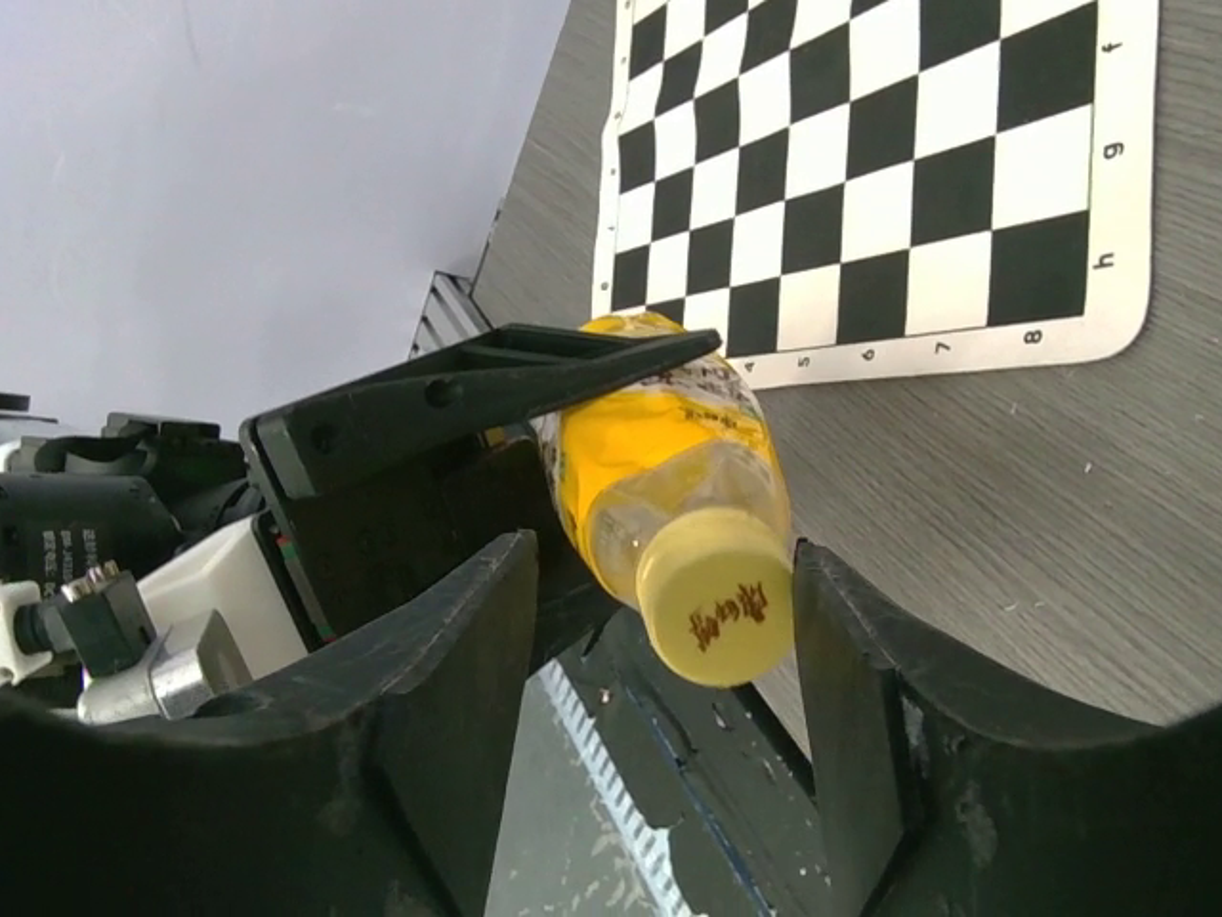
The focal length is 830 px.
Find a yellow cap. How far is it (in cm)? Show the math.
Pixel: (715, 564)
Edges: (711, 508), (717, 686)
Apparent span = sqrt((717 - 711)^2 + (686 - 508)^2) = 178 px
Actual span: about 3.4 cm
Depth = focal length * actual span / apparent span = 830 * 3.4 / 178 = 15.9 cm
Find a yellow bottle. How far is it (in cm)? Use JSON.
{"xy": [657, 453], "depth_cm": 19.5}
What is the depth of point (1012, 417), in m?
0.298
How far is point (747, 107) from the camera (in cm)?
42.3
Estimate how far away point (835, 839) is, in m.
0.106
